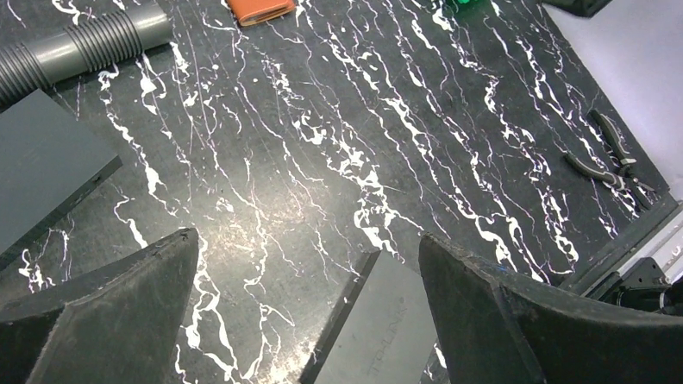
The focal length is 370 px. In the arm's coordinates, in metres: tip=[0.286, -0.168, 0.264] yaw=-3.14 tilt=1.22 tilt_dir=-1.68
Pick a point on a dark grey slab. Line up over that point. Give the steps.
Dark grey slab: pixel (15, 181)
Where the gripper would land: (237, 286)
Offset right in the image: about -0.203 m
Offset up in the image: about 0.081 m
Image right, in the arm's axes = (cos(yaw), sin(yaw)) = (cos(-3.14), sin(-3.14)) = (-1.000, -0.002)
Image up, in the arm's axes = (-sin(yaw), cos(yaw)) = (0.002, -1.000)
Move = offset right * image right + offset up * image up = -0.203 * (-1.000, -0.002) + 0.081 * (0.002, -1.000) = (0.203, -0.081) m
New position = tip + move = (0.286, -0.168) + (0.203, -0.081) = (0.489, -0.249) m
Distance to move = sqrt(0.203^2 + (-0.081)^2) = 0.219 m
Lined up to begin with (within 0.02 m)? 0.219 >= 0.02, so no
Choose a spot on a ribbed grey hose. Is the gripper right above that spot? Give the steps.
Ribbed grey hose: pixel (58, 56)
Where the gripper would land: (237, 286)
Offset right in the image: about -0.189 m
Offset up in the image: about 0.205 m
Image right, in the arm's axes = (cos(yaw), sin(yaw)) = (cos(-3.14), sin(-3.14)) = (-1.000, -0.002)
Image up, in the arm's axes = (-sin(yaw), cos(yaw)) = (0.002, -1.000)
Move = offset right * image right + offset up * image up = -0.189 * (-1.000, -0.002) + 0.205 * (0.002, -1.000) = (0.189, -0.205) m
New position = tip + move = (0.286, -0.168) + (0.189, -0.205) = (0.475, -0.373) m
Distance to move = sqrt(0.189^2 + (-0.205)^2) = 0.279 m
Lined up (within 0.02 m)? 0.279 >= 0.02, so no
